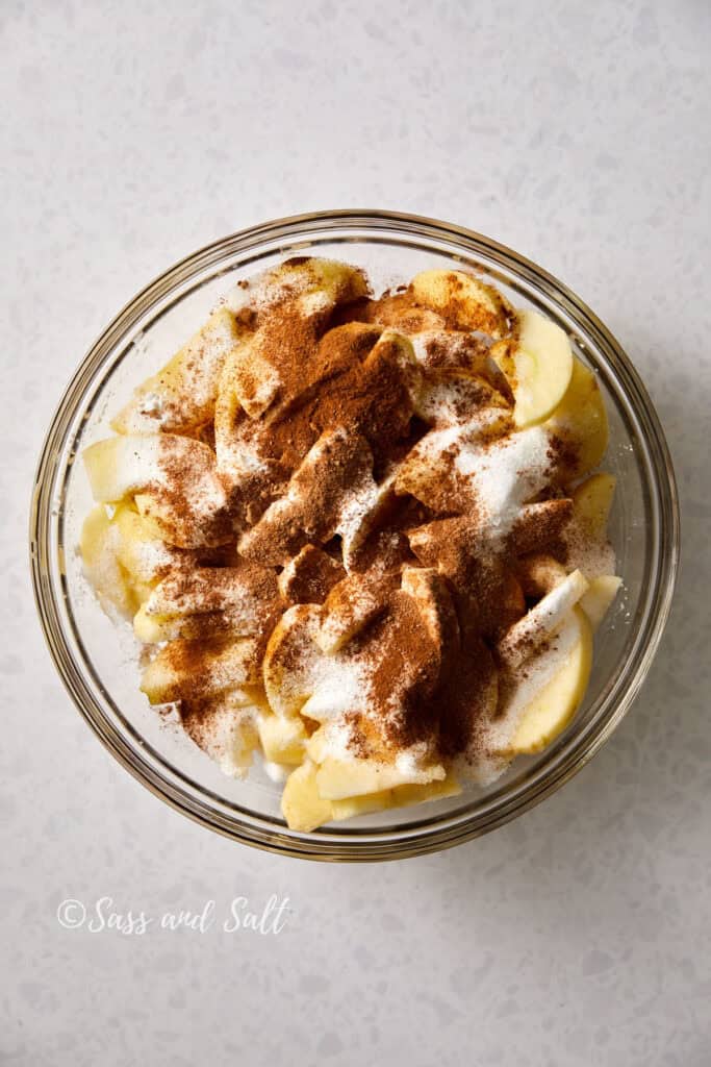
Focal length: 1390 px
What's the depth to the glass bowl located at [111, 649] in cm?
Answer: ~54.8 cm
Please report the distance between the lens and the surface at [696, 44]. (in cm)
Answer: ~56.1 cm
Is it the case that the surface at [679, 701] lies farther from the camera than the peeled apple slice located at [557, 691]? Yes or no?
Answer: yes
